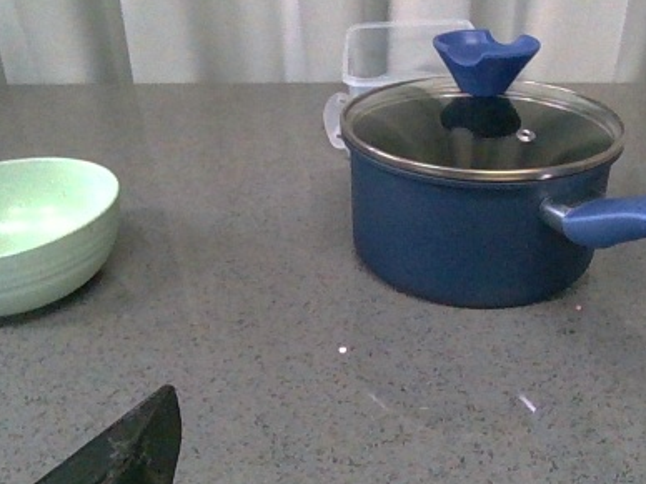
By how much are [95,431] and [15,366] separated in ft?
0.242

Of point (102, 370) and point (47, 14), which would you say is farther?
point (47, 14)

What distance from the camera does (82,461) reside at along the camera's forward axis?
83 mm

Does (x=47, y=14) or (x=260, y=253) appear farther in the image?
(x=47, y=14)

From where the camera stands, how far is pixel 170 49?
783 millimetres

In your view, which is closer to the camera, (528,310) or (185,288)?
(528,310)

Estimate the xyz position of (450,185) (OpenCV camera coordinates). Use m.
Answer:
(0.066, -0.029, 0.337)

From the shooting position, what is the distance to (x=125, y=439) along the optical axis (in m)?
0.087

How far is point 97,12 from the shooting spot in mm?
799

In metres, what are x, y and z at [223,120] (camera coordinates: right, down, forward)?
(-0.098, -0.122, 0.682)

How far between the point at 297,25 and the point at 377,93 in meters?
0.356

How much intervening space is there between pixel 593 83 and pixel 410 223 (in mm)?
494

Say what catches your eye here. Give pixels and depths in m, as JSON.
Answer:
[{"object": "navy pot", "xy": [470, 223], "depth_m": 0.345}]

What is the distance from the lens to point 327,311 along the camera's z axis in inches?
15.08

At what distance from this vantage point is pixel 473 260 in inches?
14.09

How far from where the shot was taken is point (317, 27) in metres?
0.753

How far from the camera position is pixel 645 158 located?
55.8 centimetres

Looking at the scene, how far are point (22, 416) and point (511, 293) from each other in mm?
258
